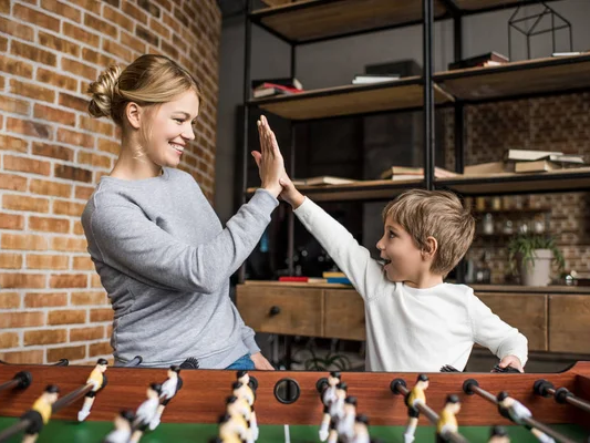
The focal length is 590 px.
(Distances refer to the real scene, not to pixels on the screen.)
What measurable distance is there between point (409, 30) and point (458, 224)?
17.4 feet

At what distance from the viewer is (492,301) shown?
6.99 ft

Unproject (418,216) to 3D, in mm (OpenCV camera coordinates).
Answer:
(309, -12, 1459)

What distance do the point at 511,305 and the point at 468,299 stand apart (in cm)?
75

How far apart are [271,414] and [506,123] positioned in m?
6.31

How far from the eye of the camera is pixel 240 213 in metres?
1.23

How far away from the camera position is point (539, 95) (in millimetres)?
2596

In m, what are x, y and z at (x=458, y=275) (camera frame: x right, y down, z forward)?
(0.69, 0.23, 2.45)

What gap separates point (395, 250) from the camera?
1456 mm

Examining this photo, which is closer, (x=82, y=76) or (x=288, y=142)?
(x=82, y=76)

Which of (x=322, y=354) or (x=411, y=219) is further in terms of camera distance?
(x=322, y=354)

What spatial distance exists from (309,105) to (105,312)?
52.8 inches

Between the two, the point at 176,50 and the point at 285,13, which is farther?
the point at 176,50

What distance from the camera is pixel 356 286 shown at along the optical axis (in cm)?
155

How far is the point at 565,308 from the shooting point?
6.68 feet

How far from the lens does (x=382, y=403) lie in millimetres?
904

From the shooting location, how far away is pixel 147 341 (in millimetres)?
1243

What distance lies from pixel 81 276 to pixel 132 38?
46.6 inches

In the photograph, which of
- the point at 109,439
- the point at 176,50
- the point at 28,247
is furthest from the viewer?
the point at 176,50

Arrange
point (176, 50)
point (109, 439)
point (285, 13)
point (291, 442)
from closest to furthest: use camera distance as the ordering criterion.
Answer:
point (109, 439) → point (291, 442) → point (285, 13) → point (176, 50)

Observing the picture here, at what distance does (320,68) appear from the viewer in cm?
658

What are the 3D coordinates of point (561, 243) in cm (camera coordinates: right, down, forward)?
(284, 23, 620)

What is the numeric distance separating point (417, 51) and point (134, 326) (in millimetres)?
5663
